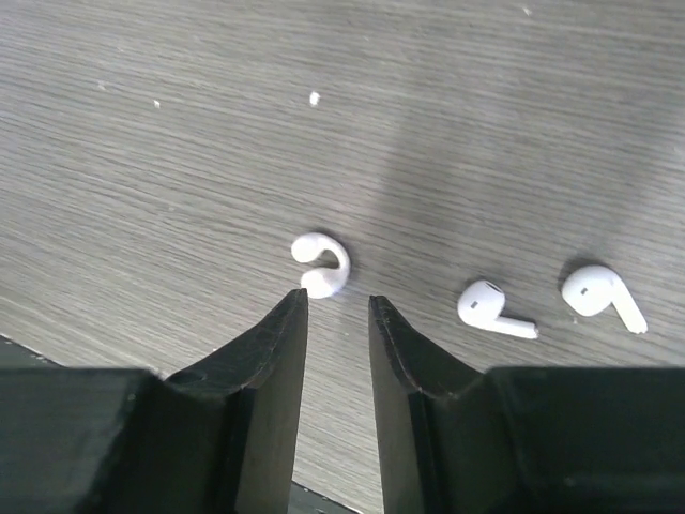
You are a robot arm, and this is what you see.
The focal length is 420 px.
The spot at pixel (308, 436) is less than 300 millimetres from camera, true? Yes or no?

Yes.

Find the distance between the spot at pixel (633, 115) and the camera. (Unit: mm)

136 millimetres.

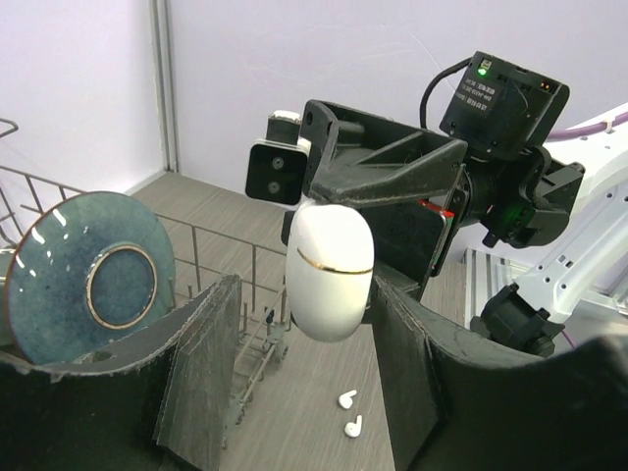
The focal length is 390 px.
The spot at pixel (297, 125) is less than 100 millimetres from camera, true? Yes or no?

No.

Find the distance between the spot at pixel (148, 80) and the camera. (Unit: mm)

811 millimetres.

